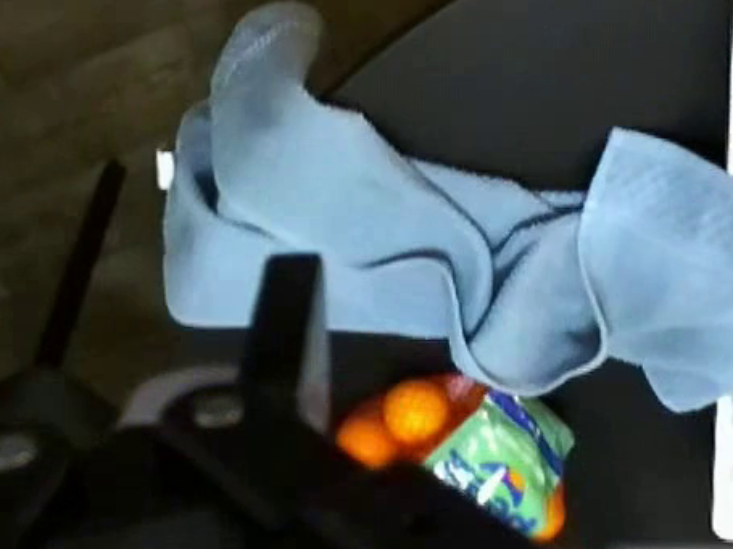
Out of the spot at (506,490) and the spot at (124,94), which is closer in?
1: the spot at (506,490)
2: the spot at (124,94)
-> 1
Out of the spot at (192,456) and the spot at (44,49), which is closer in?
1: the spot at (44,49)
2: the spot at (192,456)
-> 2
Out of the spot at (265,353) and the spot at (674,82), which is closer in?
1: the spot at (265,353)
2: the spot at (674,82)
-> 1
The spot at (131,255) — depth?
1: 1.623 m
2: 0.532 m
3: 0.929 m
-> 1
